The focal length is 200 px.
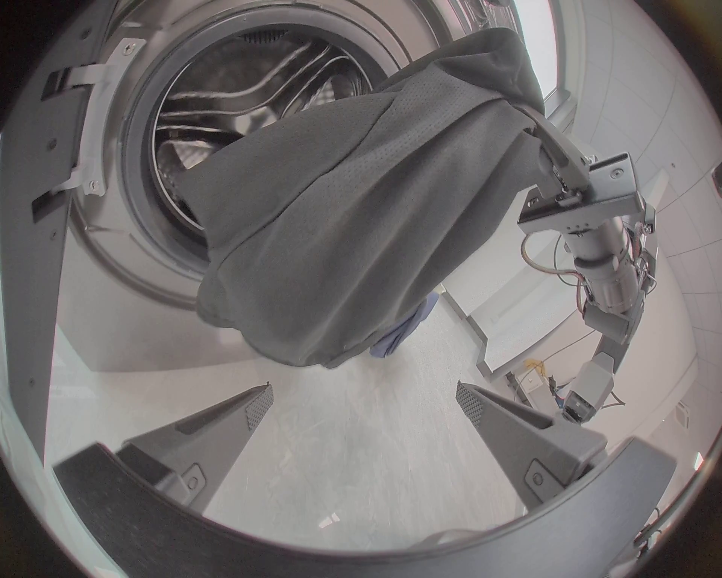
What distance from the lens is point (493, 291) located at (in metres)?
2.012

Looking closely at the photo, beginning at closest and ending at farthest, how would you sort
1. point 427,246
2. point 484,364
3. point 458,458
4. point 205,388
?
1. point 427,246
2. point 205,388
3. point 458,458
4. point 484,364

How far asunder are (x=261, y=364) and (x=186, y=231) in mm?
400

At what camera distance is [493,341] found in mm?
1903

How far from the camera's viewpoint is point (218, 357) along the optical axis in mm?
386

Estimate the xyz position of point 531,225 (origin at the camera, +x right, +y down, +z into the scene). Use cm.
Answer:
(15.6, -5.8, 13.7)

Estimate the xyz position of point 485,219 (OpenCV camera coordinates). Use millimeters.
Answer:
(70, -39, 94)

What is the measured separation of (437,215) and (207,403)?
524 mm

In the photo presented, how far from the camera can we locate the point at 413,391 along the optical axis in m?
0.800

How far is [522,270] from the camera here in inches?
73.74

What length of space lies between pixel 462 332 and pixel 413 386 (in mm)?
1410

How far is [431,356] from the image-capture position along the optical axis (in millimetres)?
1141

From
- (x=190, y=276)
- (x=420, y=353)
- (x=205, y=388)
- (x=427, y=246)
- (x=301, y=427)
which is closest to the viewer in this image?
(x=427, y=246)

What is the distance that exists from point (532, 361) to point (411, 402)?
2126 mm

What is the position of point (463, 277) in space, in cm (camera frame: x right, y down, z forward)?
(123.8, -13.7, 219.2)

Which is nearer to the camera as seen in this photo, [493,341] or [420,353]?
[420,353]

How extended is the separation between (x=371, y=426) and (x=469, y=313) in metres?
2.127

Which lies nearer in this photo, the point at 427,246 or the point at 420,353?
the point at 427,246

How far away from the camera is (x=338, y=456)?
0.420 m

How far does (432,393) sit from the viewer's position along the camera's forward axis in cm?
88.3

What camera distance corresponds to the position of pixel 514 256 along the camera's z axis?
1.832 meters

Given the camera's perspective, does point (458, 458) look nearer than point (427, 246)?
No

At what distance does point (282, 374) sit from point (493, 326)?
254.4cm
